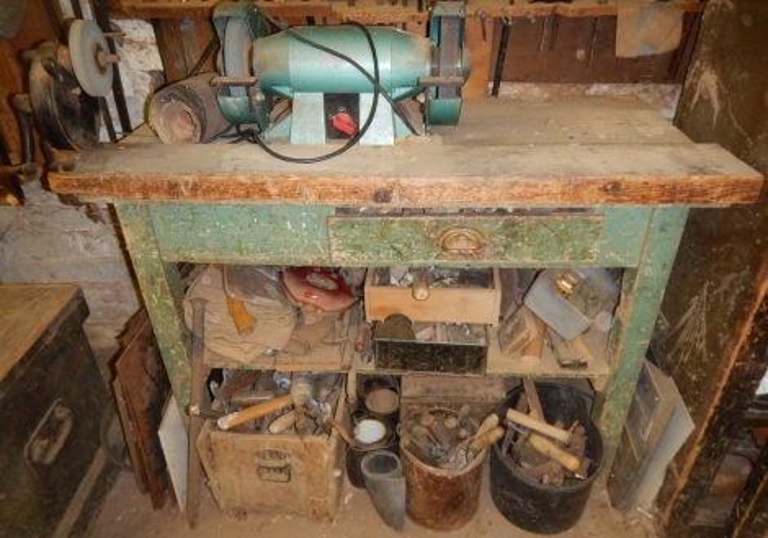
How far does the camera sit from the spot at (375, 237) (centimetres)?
I'd say 136.0cm.
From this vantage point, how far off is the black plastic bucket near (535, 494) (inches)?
About 64.1in from the camera.
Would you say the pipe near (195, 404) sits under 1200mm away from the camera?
nope
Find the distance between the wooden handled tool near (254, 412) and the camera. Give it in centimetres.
Close to 166.1cm.
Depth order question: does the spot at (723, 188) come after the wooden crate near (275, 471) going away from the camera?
nope
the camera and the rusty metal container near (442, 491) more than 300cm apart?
nope
